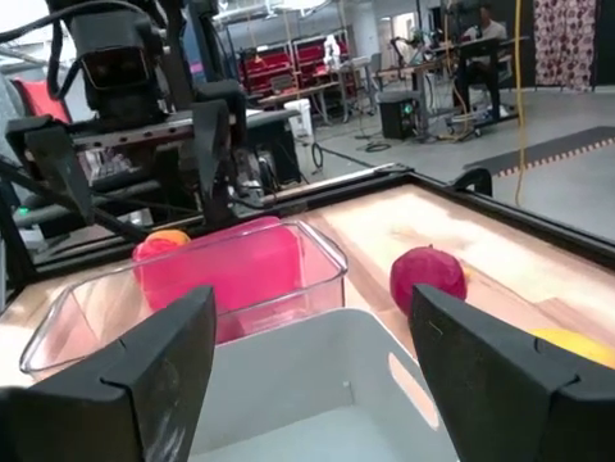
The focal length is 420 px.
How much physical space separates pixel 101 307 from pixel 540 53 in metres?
6.398

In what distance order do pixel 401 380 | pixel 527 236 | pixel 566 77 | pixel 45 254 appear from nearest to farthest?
pixel 401 380 < pixel 527 236 < pixel 45 254 < pixel 566 77

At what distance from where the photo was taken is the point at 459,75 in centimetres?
458.5

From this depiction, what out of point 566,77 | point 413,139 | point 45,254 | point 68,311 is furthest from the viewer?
point 566,77

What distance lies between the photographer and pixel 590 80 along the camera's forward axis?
524.7cm

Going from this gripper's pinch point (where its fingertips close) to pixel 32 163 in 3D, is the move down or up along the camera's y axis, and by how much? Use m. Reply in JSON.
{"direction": "up", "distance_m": 0.073}

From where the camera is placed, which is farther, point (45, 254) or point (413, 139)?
point (413, 139)

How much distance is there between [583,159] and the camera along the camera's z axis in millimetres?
3492

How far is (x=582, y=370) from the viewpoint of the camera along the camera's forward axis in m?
0.066

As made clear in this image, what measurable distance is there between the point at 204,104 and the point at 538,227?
0.412 meters

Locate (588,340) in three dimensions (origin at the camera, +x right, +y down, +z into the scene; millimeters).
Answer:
(172, 67, 267)

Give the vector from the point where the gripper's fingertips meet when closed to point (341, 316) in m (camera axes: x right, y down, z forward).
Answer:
(0.022, 0.040, 0.183)

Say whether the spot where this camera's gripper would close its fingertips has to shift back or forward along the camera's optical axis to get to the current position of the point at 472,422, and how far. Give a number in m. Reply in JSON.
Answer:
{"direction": "back", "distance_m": 0.028}

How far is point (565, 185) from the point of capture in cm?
308.6

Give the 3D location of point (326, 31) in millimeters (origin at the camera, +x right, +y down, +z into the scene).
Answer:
(206, -2329, 4901)

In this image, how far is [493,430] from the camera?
0.245ft

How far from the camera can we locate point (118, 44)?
0.916 ft

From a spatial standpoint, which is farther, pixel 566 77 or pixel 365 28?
pixel 566 77

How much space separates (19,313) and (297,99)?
4800 millimetres

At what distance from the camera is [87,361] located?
0.209 ft

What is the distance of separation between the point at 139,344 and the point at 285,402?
9.95 inches

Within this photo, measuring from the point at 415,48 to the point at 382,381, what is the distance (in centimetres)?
499.6

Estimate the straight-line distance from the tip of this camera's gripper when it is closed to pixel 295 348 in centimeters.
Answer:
19.2

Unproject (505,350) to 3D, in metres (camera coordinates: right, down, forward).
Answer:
(0.033, 0.020, 0.072)

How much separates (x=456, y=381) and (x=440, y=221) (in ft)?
1.814

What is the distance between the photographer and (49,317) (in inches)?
12.69

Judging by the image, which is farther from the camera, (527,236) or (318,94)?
(318,94)
